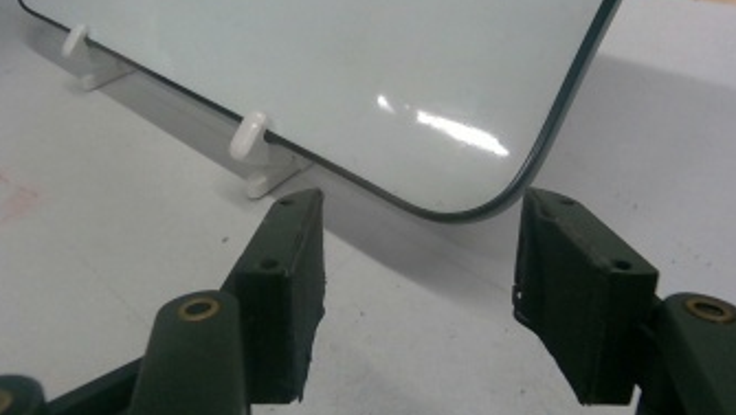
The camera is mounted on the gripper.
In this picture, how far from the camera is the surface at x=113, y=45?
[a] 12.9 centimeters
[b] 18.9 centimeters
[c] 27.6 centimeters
c
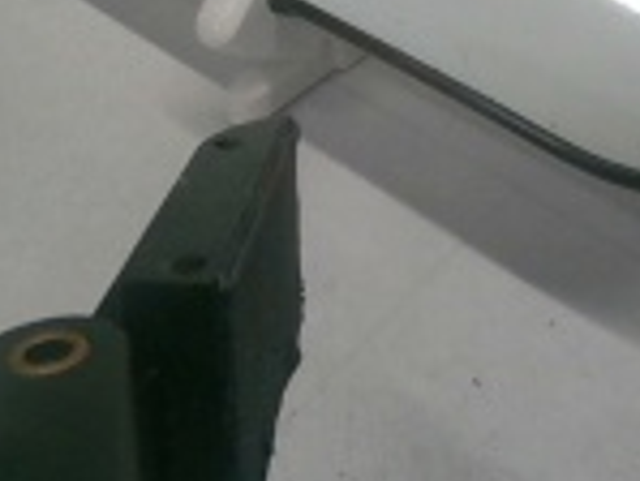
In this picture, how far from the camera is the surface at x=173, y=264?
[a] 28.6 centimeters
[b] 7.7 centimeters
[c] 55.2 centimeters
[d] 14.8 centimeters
b
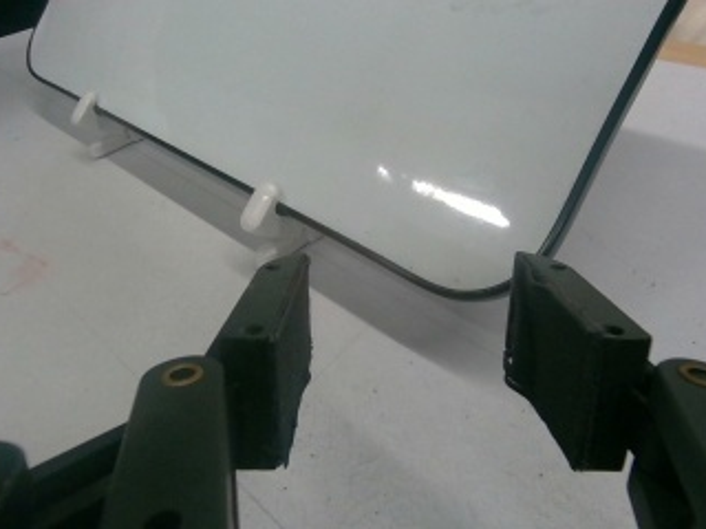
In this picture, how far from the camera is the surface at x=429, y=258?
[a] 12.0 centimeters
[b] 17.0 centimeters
b
